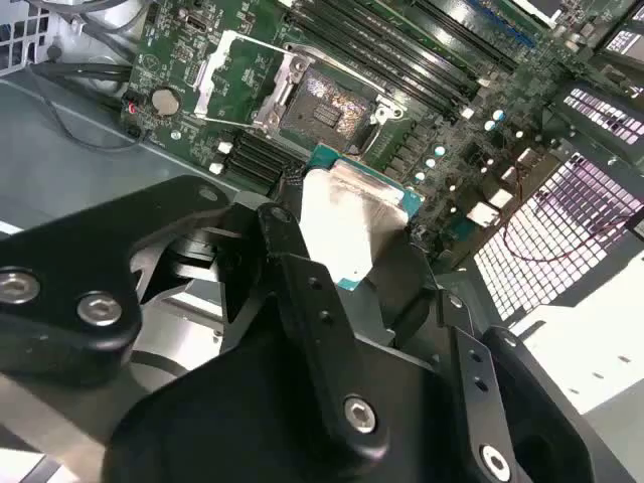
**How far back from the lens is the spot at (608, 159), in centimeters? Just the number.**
25.1

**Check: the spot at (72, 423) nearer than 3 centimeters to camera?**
no

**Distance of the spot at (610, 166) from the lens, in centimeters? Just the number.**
25.0

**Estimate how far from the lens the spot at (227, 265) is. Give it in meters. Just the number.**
0.110

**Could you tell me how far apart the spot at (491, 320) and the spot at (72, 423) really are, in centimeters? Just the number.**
28.7

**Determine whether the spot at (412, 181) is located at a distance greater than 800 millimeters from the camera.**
no

